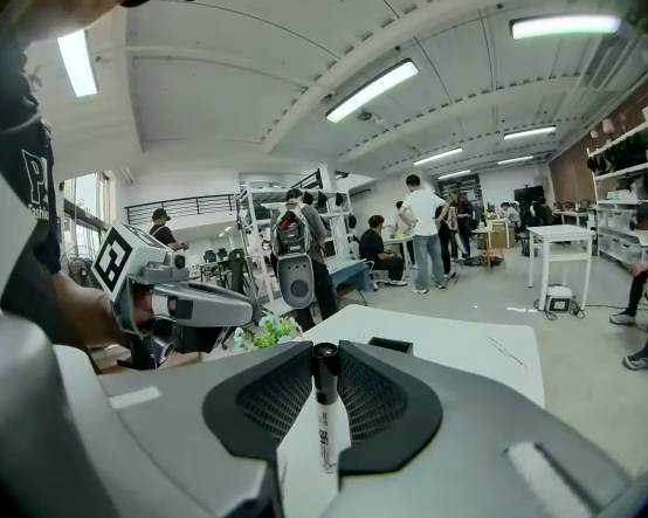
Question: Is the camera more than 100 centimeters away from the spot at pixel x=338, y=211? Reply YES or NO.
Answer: YES

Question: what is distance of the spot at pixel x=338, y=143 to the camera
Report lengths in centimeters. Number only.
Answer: 324.7

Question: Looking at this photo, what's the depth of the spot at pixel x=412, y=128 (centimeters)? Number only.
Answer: 261.6

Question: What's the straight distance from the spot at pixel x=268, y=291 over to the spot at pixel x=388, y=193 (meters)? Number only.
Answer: 4.857

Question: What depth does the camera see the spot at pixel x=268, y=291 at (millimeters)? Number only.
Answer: 2280

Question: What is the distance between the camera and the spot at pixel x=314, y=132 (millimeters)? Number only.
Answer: 2740

